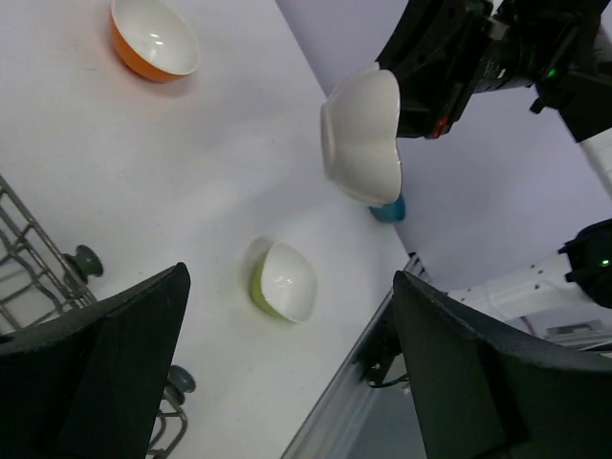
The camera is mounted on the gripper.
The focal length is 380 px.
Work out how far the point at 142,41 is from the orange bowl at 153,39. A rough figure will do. About 14 millimeters.
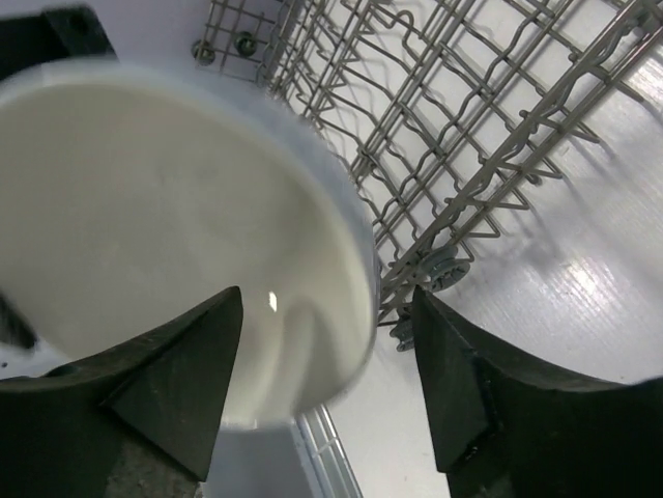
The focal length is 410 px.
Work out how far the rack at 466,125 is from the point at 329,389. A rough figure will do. About 258 millimeters.
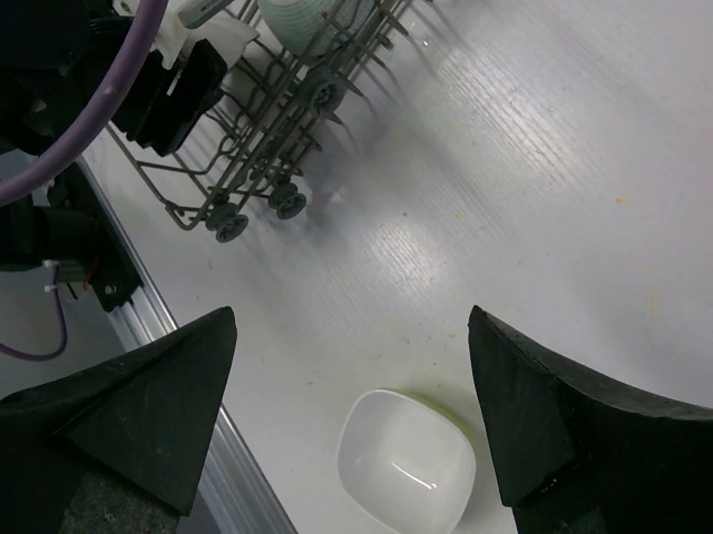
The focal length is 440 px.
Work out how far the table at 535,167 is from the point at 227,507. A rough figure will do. About 448 millimeters.
